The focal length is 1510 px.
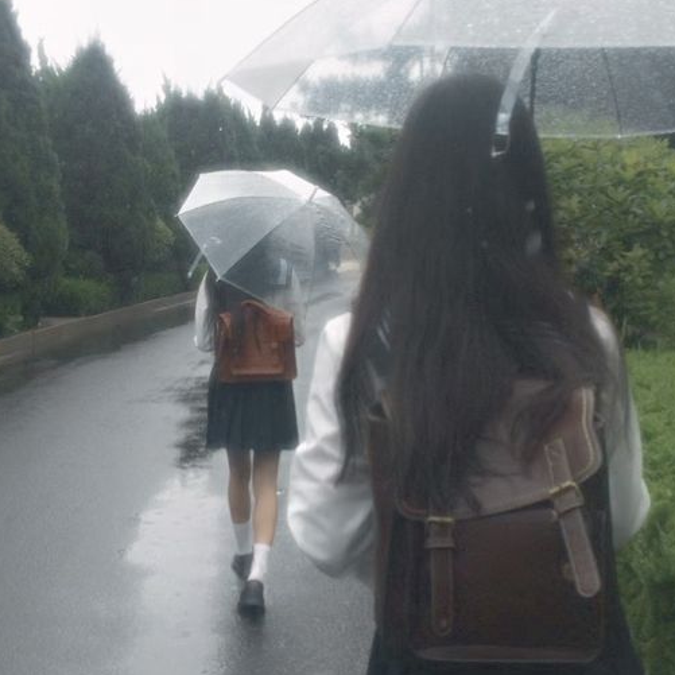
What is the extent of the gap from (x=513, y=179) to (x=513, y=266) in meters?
0.14

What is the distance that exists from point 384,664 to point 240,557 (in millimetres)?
4998

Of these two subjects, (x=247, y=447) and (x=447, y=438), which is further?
(x=247, y=447)

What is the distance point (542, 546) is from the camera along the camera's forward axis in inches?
82.2

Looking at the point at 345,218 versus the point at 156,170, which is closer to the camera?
the point at 345,218

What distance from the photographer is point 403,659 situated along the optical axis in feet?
7.35

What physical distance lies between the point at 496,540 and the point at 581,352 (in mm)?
324

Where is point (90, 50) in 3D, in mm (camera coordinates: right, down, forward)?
(-4896, -5698, 29850)

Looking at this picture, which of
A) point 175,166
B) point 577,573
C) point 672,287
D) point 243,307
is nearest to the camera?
point 577,573

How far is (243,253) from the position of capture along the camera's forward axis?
6611mm

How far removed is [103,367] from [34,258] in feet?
18.9

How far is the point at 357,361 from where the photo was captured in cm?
226

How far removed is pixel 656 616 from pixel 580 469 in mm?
1954

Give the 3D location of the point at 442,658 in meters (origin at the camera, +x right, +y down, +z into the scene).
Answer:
(0.15, 0.45, 2.15)

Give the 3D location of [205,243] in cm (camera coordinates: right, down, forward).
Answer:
(-58, -41, 660)

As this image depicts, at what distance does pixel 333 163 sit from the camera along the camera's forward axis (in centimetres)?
5160

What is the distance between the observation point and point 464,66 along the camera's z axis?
4.36m

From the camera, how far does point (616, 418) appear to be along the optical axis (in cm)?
228

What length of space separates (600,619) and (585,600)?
49 mm

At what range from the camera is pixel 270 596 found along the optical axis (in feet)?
23.4

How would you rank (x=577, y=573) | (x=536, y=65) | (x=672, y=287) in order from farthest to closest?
(x=672, y=287), (x=536, y=65), (x=577, y=573)

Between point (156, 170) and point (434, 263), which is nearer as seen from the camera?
point (434, 263)

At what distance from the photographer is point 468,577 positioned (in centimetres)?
210
